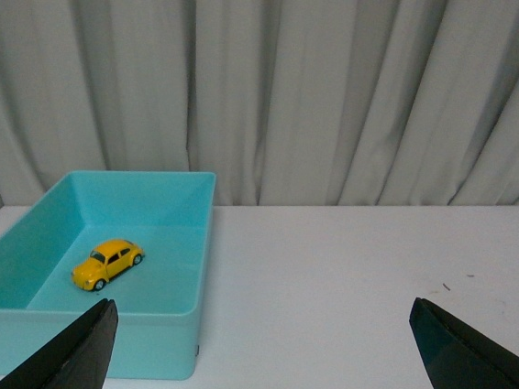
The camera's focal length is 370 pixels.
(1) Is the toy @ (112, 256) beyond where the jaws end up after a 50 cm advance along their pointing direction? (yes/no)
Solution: no
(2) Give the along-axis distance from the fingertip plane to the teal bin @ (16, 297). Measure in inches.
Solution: 10.0
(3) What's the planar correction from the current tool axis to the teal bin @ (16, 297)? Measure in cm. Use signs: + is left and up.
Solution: [25.6, -22.1]
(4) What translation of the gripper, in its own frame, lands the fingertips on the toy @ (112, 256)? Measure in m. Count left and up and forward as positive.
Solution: [0.151, -0.197, 0.304]
